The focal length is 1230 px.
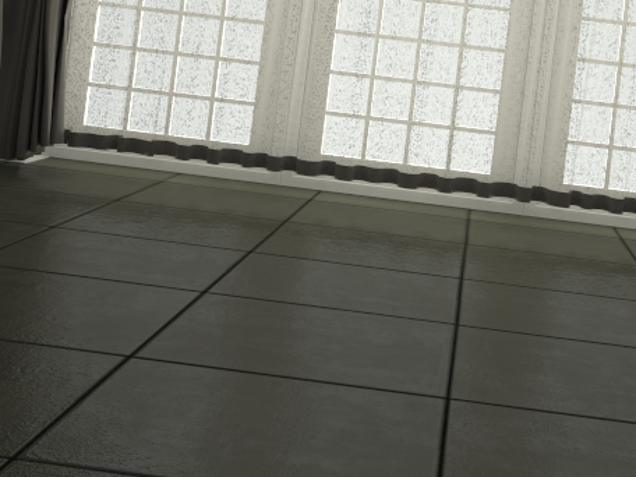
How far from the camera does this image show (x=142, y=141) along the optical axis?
4861mm

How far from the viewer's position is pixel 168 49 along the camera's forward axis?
15.8 feet

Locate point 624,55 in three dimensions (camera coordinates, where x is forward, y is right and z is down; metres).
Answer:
(4.60, 1.17, -0.69)

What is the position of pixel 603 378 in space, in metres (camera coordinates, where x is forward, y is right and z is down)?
(2.66, 0.60, 0.29)

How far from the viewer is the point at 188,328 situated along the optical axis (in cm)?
274

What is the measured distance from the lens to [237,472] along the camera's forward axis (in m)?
1.94

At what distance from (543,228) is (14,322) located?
258 centimetres

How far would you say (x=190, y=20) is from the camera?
4830 millimetres

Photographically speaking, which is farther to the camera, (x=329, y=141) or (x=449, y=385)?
(x=329, y=141)

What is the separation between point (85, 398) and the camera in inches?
87.2

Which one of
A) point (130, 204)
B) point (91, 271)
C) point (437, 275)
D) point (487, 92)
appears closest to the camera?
point (91, 271)

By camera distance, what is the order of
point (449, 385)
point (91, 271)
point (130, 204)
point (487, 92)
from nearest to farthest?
point (449, 385) → point (91, 271) → point (130, 204) → point (487, 92)

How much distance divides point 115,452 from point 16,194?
2406 mm

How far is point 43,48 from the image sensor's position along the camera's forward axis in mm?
4604

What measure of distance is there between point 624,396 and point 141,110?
110 inches

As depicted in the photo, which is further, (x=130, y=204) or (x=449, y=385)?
(x=130, y=204)

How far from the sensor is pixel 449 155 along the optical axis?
4675mm

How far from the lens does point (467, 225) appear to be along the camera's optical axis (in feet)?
15.2

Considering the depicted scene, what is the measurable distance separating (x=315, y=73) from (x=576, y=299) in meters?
1.64

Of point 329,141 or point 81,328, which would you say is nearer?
point 81,328

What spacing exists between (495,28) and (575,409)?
2.51m

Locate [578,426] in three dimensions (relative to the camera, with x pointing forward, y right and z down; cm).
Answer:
(232, 48, 34)

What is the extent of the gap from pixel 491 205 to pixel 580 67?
2.45 ft
